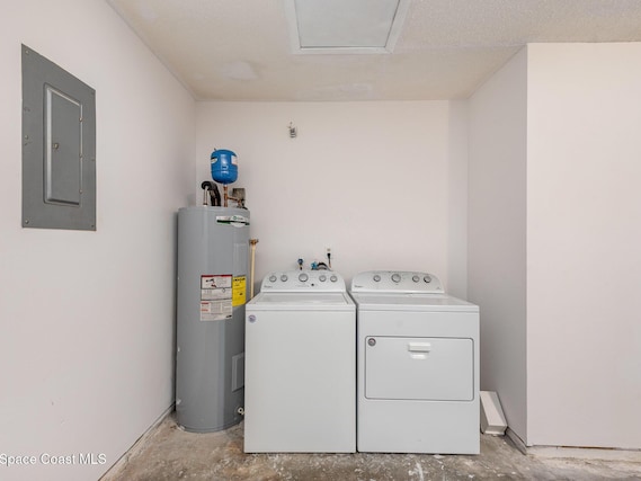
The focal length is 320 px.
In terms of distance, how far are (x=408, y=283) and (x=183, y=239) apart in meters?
1.58

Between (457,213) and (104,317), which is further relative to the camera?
(457,213)

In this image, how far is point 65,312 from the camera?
1.24 m

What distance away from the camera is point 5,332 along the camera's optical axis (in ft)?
3.29

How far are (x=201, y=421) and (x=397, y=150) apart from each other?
2.40 meters

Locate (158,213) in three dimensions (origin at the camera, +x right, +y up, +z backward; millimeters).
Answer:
(-1020, 169, -1956)

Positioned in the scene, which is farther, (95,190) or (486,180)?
(486,180)

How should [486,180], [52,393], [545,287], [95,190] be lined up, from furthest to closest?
[486,180] > [545,287] > [95,190] > [52,393]

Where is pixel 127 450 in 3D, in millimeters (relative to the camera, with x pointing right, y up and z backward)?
(-1022, -1111, -1647)

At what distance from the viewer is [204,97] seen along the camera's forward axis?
8.22 ft

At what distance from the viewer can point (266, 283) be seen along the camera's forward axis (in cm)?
227

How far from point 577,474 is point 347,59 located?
8.65 feet

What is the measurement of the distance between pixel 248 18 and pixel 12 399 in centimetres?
188

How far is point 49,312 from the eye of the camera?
1163 mm

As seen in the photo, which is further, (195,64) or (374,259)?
(374,259)

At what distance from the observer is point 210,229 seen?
198 cm

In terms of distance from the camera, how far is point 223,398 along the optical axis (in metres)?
2.00

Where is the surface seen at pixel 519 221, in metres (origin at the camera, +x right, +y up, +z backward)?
(1.18, 0.11, -1.90)

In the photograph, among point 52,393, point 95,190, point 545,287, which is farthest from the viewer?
point 545,287

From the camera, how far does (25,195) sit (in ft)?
3.47

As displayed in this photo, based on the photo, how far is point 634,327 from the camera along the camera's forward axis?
1798 mm

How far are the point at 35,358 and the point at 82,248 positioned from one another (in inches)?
17.7

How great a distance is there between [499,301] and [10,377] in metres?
2.44
